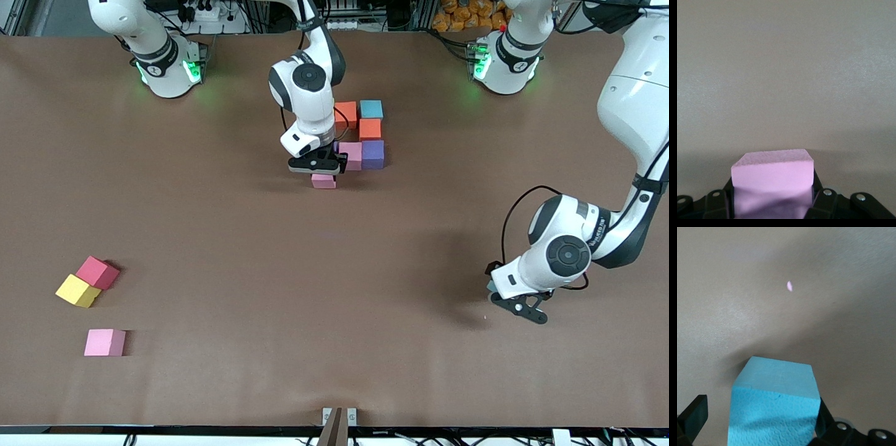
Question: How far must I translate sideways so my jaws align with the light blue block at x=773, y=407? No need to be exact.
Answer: 12 mm to the right

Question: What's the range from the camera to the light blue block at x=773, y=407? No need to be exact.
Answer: about 119 mm

